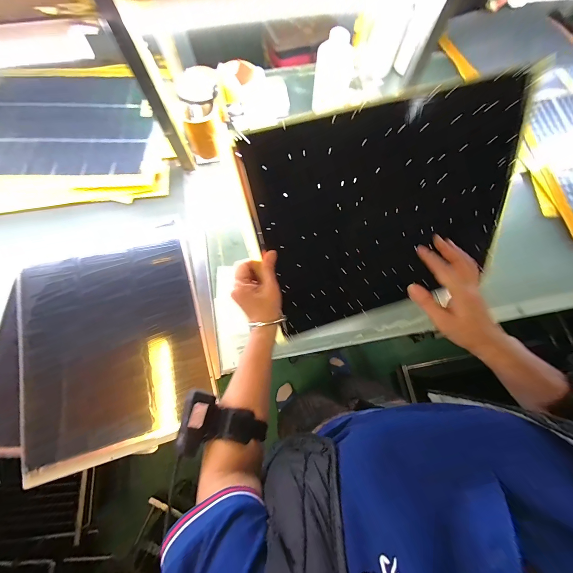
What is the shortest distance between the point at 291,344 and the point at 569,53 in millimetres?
1196

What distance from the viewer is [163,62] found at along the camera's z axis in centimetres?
63.3

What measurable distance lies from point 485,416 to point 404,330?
301 millimetres

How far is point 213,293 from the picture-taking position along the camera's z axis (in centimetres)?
53.3

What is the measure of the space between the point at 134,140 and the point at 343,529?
795 millimetres

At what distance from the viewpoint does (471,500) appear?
0.153m

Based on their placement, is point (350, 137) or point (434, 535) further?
point (350, 137)

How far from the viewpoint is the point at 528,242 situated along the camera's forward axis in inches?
24.50

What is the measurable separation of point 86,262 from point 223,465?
0.515 metres

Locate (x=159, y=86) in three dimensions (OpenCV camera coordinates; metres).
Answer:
(-0.222, -0.349, 0.434)

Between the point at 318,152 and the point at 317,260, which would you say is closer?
the point at 318,152

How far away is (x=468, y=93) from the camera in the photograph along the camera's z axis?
33.4 centimetres

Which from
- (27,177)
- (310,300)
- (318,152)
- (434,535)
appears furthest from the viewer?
(27,177)

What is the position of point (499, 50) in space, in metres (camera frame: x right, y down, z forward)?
(0.543, -0.601, 0.635)

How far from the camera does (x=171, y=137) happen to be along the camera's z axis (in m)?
0.522

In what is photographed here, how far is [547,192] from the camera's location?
0.614 m

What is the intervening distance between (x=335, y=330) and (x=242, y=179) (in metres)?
0.330

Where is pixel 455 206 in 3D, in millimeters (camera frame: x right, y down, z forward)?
(284, -133, 417)

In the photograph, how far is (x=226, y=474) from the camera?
28.3 cm

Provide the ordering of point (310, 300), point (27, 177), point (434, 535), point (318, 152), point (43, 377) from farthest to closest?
1. point (27, 177)
2. point (43, 377)
3. point (310, 300)
4. point (318, 152)
5. point (434, 535)

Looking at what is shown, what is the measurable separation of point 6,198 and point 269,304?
0.700m

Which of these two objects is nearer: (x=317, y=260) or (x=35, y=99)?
(x=317, y=260)

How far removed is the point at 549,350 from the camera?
3.709ft
